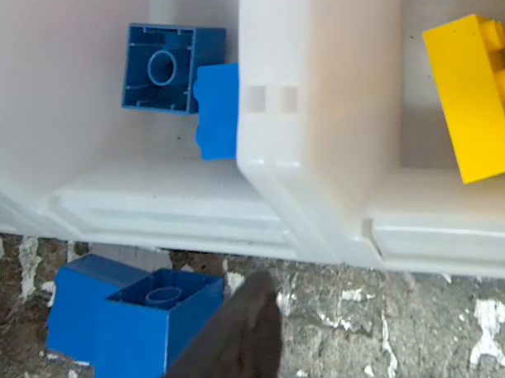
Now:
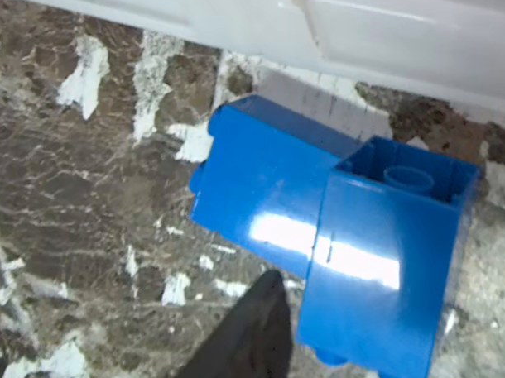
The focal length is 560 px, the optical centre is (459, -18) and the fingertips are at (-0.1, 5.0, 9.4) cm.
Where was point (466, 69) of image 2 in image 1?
[160, 226]
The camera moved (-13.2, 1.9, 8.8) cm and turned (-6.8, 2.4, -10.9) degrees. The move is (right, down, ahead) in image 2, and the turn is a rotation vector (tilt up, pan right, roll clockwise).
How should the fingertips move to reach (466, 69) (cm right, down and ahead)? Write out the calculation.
Match in image 1: (160, 226)
Lens distortion: small
Without the rotation = (160, 226) rotated by (6.8, -2.4, 10.9) degrees = (107, 95)
Disparity in x = 107 - 466 = -359 px
Pixels from centre = 107 - 459 = -352 px
Depth = (focal length * move right - pixels from centre * move ahead) / disparity = (560 * (-13.2) - (-352) * 8.8) / (-359) = (-7392 - (-3097.6)) / (-359) = -4294.4 / (-359) = 12.0 cm
Right of the camera ~ 0.1 cm
Down from the camera ~ 1.7 cm
From the fingertips = (right, down, depth) - fingertips = (0.1, 1.7, 12.0) - (-0.1, 5.0, 9.4) = (0.2, -3.3, 2.6) cm
If I closed now, would that point be between the fingertips? no
